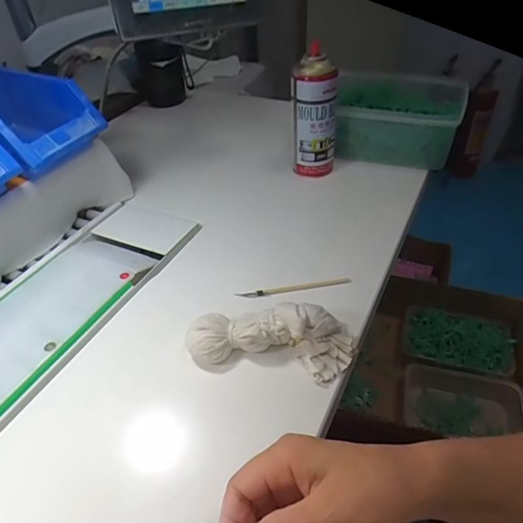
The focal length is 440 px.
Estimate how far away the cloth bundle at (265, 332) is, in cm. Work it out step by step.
Opposite edges: (190, 324), (355, 351)
Actual size ≈ 15.8 cm
Apparent size = sqrt((355 - 190)^2 + (351 - 324)^2) = 167 px
Depth = focal length * actual size / apparent size = 440 * 15.8 / 167 = 41.6 cm
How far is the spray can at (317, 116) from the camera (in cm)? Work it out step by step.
Opposite edges: (315, 40), (309, 177)
Actual size ≈ 20.1 cm
Apparent size = sqrt((315 - 309)^2 + (177 - 40)^2) = 137 px
Depth = focal length * actual size / apparent size = 440 * 20.1 / 137 = 64.6 cm
